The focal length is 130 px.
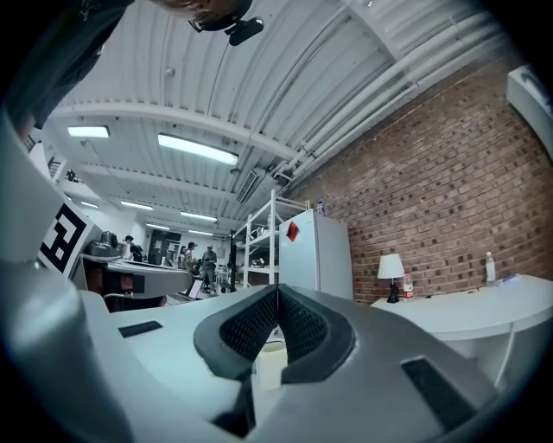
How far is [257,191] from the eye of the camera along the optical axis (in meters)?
2.71

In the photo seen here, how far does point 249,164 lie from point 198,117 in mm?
1239

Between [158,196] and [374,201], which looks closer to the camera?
[374,201]

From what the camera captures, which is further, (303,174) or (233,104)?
(303,174)

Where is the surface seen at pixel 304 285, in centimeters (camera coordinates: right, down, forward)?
(21.3, 50.1, 94.6)

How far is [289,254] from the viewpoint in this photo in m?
1.19

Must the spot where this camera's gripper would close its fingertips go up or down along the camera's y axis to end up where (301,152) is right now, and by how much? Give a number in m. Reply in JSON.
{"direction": "up", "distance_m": 0.970}

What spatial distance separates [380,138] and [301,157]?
1.01 m

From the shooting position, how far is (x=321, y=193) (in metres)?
1.78

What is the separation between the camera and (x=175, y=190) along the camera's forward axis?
3094mm

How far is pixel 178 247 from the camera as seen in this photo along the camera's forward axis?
162.29 inches

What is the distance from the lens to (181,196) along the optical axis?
3403 millimetres

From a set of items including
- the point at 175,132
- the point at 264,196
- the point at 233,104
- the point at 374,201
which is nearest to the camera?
the point at 374,201

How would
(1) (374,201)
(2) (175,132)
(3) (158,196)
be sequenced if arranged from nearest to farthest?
(1) (374,201) → (2) (175,132) → (3) (158,196)

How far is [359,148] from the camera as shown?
1.31 metres

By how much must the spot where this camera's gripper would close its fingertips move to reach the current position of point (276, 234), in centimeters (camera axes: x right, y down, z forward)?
(-0.5, 10.7, 141.7)

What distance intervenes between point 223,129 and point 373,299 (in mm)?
2518

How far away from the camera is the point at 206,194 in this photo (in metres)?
3.06

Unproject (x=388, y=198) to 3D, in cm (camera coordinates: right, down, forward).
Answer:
(102.5, -20.9, 98.9)

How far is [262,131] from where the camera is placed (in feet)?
5.73

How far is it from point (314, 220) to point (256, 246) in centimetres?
143.1

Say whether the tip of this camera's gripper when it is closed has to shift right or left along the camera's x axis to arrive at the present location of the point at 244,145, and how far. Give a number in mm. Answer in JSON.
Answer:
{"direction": "left", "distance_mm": 449}

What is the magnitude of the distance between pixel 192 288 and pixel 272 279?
77.3 cm

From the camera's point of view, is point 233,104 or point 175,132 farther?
point 175,132

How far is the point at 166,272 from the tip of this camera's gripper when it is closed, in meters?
0.11

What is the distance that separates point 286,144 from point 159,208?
470.6 centimetres

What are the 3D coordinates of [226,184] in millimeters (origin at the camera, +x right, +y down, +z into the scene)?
(-1208, -878, 2985)
